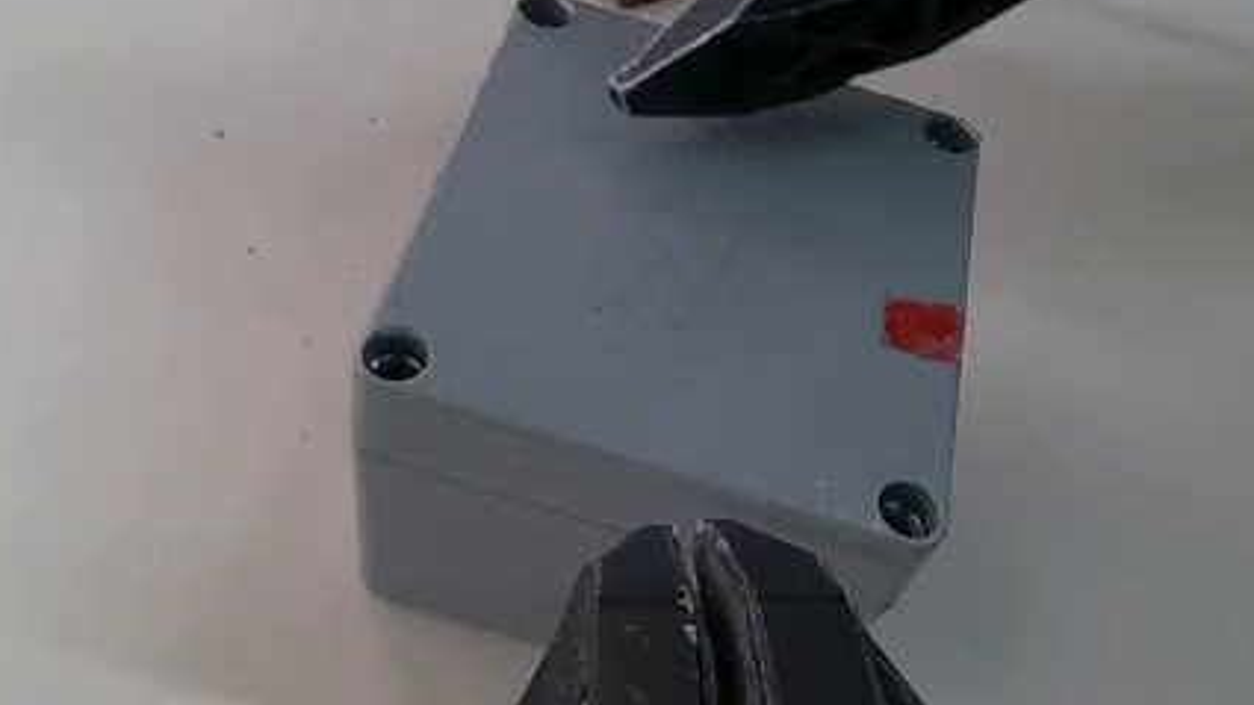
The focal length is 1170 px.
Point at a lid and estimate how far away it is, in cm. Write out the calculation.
Location: (688, 299)
Edges: (426, 213), (957, 374)
Apparent size = √((957 − 426)² + (374 − 213)²) = 555 px
True size ≈ 6.8 cm
Distance from the camera = focal length × true size ÷ apparent size = 1170 × 6.8 ÷ 555 = 14.3 cm
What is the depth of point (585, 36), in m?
0.16
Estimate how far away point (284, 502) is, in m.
0.18
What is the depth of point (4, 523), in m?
0.17
